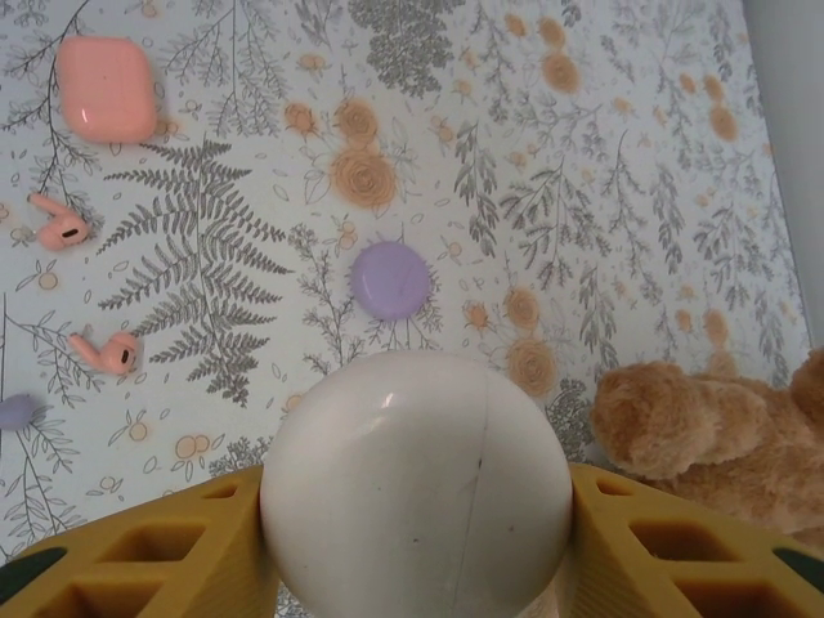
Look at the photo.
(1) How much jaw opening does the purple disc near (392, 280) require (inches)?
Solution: The purple disc near (392, 280): about 1.9 inches.
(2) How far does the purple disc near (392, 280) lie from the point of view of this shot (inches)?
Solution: Depth: 12.1 inches.
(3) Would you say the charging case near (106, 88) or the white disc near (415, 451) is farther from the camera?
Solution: The charging case is more distant.
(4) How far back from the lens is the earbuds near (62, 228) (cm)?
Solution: The camera is 25.2 centimetres from the earbuds near (62, 228).
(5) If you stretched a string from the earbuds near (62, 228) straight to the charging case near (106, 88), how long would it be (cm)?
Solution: That's roughly 8.2 centimetres.
